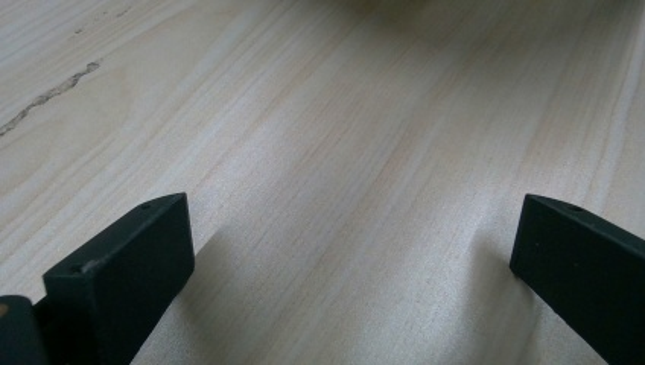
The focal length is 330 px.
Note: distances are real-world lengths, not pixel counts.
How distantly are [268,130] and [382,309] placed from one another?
0.073 meters

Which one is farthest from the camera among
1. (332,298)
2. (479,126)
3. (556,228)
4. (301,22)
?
(301,22)

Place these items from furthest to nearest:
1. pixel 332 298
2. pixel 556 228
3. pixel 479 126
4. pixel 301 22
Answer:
pixel 301 22
pixel 479 126
pixel 332 298
pixel 556 228

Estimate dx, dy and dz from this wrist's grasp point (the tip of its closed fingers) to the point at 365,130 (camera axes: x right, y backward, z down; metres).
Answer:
(0.006, -0.009, -0.027)

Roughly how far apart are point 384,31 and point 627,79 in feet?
0.332

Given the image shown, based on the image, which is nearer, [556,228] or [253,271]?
[556,228]

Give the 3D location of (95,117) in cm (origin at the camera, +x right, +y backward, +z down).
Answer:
(-8.6, -12.4, -2.5)

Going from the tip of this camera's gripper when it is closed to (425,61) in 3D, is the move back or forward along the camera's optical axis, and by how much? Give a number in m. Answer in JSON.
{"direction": "forward", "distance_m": 0.025}

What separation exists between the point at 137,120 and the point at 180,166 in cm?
2.8

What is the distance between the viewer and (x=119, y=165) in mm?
116

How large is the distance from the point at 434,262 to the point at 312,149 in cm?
5.5

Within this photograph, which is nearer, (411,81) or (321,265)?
(321,265)

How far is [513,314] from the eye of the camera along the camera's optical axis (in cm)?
9.5

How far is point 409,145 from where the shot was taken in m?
0.120

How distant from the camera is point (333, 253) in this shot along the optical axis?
0.337ft

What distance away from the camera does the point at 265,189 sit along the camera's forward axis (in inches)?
4.41

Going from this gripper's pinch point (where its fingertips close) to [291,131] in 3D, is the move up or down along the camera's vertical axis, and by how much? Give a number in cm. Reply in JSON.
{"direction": "up", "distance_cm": 2.6}

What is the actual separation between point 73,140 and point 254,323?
0.309 ft

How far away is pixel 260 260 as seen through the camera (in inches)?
3.99

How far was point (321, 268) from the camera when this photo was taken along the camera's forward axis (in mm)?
101

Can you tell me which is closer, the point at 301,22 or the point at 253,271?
the point at 253,271

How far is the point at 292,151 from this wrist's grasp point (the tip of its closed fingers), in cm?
2.8

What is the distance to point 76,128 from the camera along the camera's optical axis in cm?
12.2

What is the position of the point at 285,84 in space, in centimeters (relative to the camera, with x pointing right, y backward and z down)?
(-1.5, -13.2, -3.9)

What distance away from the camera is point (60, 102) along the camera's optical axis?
127 millimetres

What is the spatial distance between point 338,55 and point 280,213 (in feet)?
0.243

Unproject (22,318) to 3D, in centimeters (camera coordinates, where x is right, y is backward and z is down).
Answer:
(-4.2, -4.6, 1.9)
